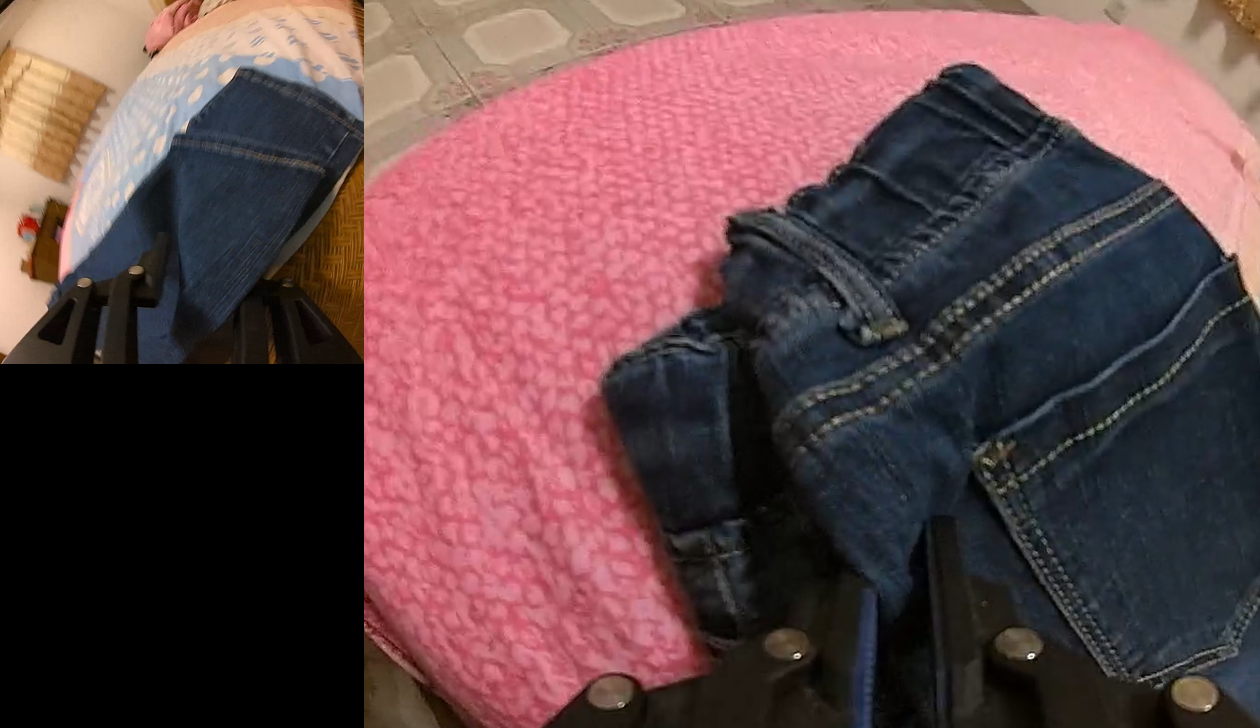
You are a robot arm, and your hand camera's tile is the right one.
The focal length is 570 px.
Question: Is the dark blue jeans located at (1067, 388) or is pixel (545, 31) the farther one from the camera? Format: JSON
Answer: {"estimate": "pixel (545, 31)"}

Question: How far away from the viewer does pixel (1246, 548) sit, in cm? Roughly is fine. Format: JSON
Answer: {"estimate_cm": 14}

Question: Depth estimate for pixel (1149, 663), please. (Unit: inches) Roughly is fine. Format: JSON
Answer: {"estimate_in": 5}

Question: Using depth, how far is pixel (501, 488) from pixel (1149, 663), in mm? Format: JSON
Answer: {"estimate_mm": 183}

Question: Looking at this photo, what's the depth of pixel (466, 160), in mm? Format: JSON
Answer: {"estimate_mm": 159}

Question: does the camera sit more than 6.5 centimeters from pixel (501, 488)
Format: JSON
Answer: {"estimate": true}

